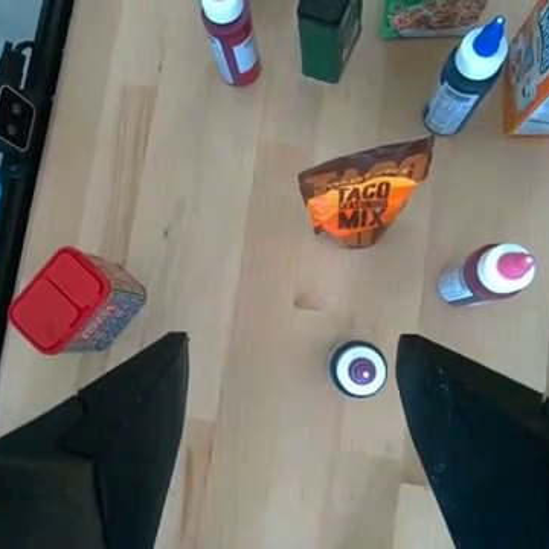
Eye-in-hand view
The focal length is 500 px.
### How far apart sideways are the gripper tips and the red container at pixel 78,302, and in what direction, in inches?
Estimate: 4.9 inches left.

### Is the pointing axis of your fingers within 0.9 inches of the brown packet at pixel 356,188?
Nope

### How far past the fingertips, in the pointing direction, is the red container at pixel 78,302, in inches?
Approximately 7.8 inches.

### How far does the TCP still need to travel forward to reach the level of the brown packet at pixel 356,188, in inches?
Roughly 8.4 inches.

